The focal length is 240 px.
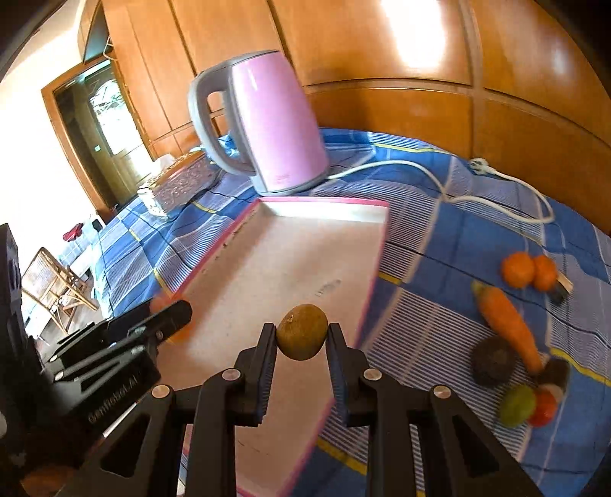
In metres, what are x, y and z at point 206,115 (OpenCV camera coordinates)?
(-0.125, -0.200, 0.247)

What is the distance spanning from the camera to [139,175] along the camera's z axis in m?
2.927

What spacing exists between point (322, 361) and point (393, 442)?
12.8 centimetres

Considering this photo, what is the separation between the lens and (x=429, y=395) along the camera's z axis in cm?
6.3

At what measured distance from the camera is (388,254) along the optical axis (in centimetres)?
23.5

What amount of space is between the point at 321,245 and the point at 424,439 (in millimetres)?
224

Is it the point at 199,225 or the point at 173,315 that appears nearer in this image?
the point at 173,315

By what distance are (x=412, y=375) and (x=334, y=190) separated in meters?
0.259

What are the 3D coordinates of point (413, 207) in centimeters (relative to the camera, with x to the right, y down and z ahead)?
(13.9, -7.2, 26.0)

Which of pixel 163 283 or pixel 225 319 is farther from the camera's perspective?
pixel 163 283

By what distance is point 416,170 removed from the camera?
341mm

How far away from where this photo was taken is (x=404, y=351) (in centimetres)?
16.3

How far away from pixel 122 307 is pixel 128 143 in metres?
3.804

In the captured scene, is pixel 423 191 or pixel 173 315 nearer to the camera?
pixel 173 315

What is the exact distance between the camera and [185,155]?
18.55 inches

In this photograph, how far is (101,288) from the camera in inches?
13.87

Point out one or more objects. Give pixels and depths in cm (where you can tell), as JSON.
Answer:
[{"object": "small brown round fruit", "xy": [301, 332], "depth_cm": 10.4}, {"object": "carrot", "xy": [508, 321]}, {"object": "green fruit", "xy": [517, 405]}, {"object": "dark avocado", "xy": [492, 359], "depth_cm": 11.9}]

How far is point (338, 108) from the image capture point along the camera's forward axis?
0.409 metres
